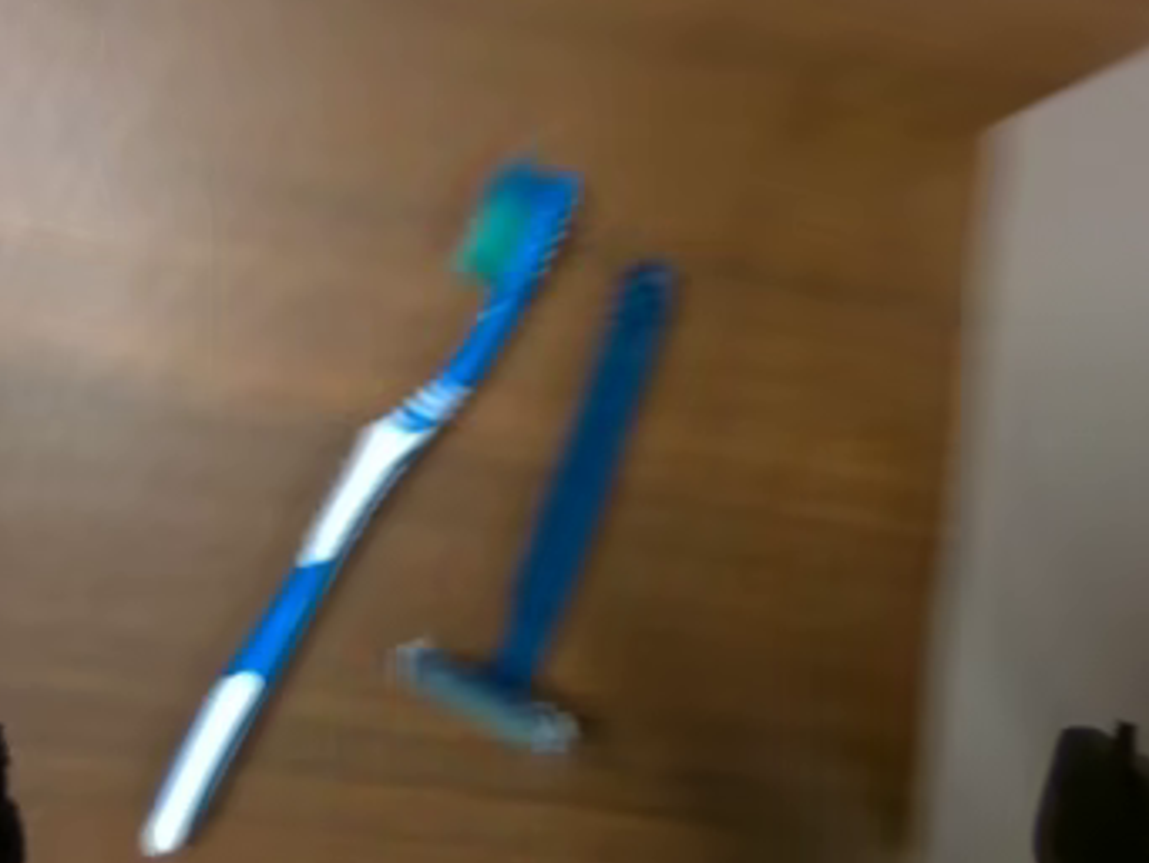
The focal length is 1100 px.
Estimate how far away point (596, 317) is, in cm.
26.4
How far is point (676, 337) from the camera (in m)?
0.27
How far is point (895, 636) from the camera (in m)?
0.27
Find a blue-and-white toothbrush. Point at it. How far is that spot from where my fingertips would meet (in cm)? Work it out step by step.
Where the fingertips would meet: at (524, 781), depth ≈ 9.5 cm
Blue-and-white toothbrush: at (525, 206), depth ≈ 25.4 cm
Ahead = object depth - fingertip depth = 25.4 - 9.5 = 15.9 cm
Right of the fingertips ≈ -0.1 cm
Down from the fingertips ≈ -7.8 cm
Total distance = √(ahead² + right² + down²) = √(15.9² + (-0.1)² + (-7.8)²) = 17.7 cm
